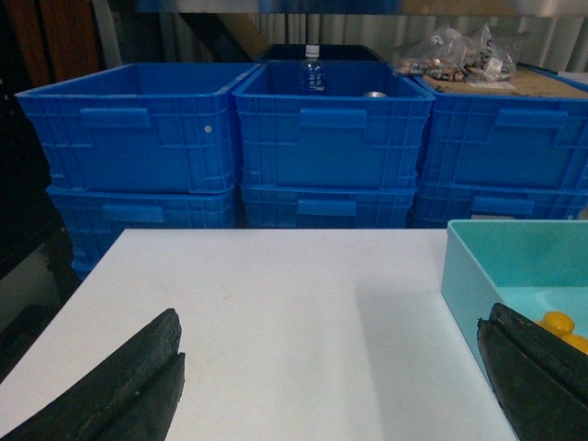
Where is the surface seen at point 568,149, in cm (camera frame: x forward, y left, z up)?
(62.7, -45.2, 13.8)

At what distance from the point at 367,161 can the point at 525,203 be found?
0.990ft

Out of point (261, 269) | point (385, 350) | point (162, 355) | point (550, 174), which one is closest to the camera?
point (162, 355)

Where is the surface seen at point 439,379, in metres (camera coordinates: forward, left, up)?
(0.371, -0.138, -0.151)

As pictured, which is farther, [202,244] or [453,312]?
[202,244]

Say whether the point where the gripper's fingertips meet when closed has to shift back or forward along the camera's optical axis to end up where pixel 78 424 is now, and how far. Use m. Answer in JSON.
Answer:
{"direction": "back", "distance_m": 0.038}

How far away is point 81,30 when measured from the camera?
2.687ft

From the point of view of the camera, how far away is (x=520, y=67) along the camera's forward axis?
3.015 feet

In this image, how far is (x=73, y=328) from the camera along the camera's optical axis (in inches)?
17.15

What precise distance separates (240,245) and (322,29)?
1.759 m

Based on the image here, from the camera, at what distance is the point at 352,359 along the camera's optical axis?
1.293 ft

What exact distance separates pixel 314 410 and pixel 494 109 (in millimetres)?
542

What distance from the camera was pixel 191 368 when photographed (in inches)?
15.15

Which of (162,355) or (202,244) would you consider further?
(202,244)

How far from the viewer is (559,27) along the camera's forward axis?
1931 millimetres

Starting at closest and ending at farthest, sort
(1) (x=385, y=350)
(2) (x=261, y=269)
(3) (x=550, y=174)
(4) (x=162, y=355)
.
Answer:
(4) (x=162, y=355) → (1) (x=385, y=350) → (2) (x=261, y=269) → (3) (x=550, y=174)

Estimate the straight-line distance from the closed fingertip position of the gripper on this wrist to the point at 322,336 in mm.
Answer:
339

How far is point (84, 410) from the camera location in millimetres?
65

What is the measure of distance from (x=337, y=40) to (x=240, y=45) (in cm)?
85.1

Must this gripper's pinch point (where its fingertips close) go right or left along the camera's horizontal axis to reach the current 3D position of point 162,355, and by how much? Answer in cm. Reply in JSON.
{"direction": "left", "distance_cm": 4.2}

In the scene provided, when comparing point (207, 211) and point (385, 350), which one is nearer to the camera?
point (385, 350)

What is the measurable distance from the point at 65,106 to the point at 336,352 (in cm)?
52.2

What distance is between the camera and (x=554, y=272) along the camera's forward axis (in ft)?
1.585

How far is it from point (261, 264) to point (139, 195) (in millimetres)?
245

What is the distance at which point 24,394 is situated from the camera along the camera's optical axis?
360 mm

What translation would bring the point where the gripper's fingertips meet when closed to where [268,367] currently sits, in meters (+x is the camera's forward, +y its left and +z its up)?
(0.286, 0.044, -0.121)

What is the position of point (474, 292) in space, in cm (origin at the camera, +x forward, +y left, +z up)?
(38.2, -17.8, -6.5)
